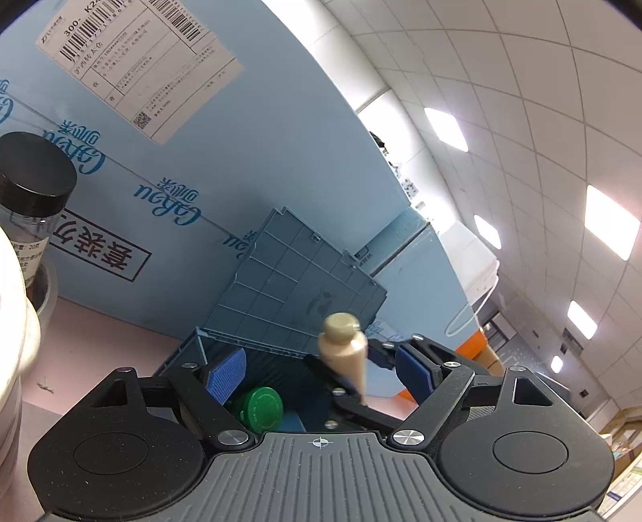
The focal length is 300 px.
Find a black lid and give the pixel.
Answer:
(34, 181)

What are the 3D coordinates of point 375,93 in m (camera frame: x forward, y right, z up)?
(3.635, 0.758, 2.596)

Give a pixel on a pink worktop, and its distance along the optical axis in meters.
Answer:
[108,333], 0.220 meters

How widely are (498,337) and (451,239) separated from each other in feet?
20.902

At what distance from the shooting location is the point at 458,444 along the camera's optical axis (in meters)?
0.054

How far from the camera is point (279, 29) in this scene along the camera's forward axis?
13.9 cm

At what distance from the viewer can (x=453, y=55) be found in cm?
195.5

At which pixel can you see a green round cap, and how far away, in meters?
(263, 408), 0.248 meters

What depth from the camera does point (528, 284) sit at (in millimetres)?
4443

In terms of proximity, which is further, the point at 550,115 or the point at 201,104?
the point at 550,115

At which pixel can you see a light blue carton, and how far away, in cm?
(201, 141), 17.4 cm

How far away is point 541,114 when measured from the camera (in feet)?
5.300

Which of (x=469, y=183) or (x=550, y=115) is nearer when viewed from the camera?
(x=550, y=115)

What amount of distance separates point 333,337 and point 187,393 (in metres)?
0.149

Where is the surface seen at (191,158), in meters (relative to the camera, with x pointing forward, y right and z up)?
(0.180, -0.090, 0.081)

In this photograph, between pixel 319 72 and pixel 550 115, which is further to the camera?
pixel 550 115

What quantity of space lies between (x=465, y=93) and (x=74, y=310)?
3270mm

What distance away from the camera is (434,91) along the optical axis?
2.793 m

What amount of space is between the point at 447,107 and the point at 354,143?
11.592 feet

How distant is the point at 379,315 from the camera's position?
377 millimetres

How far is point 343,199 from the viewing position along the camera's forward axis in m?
0.263
